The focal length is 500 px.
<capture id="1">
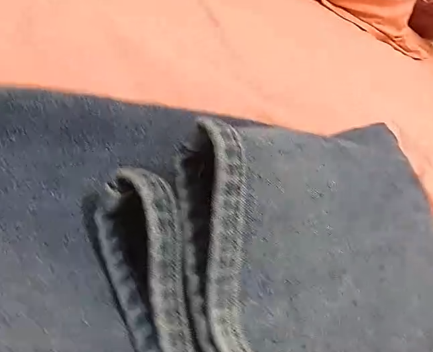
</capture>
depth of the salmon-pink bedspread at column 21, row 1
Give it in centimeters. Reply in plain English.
It's about 33.8 cm away.
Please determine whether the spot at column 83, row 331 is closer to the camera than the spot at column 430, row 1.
yes
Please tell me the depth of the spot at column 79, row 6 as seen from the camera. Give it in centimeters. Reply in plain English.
Somewhere near 37.1 cm.
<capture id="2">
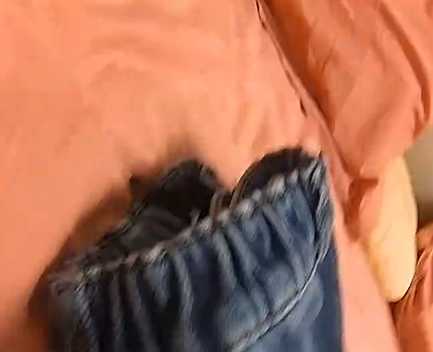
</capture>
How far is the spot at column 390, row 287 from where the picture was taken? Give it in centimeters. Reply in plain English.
Around 66.6 cm.
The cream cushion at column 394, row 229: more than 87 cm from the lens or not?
no
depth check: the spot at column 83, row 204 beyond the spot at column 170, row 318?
yes
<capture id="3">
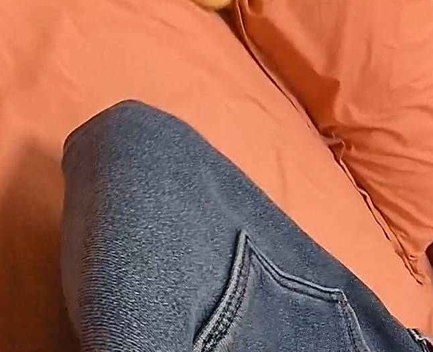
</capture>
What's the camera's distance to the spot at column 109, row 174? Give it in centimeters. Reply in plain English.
I'd say 15.7 cm.
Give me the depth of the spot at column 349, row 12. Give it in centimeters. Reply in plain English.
62.4 cm from the camera.
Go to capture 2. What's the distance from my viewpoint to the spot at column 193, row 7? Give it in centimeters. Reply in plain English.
About 33.9 cm from the camera.
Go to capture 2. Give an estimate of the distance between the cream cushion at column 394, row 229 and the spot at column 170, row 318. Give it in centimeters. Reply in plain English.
Best guess: 57.6 cm.
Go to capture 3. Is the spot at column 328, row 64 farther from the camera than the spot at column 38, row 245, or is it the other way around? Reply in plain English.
The spot at column 328, row 64 is the more distant one.
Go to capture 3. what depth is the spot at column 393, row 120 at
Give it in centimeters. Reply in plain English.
It's 71.2 cm away.
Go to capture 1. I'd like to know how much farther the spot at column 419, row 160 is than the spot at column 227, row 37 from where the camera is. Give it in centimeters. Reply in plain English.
The spot at column 419, row 160 is 7.2 cm farther back.
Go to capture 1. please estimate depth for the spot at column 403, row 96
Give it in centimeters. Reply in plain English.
I'd say 64.6 cm.
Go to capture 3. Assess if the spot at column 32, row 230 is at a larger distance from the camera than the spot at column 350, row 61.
no
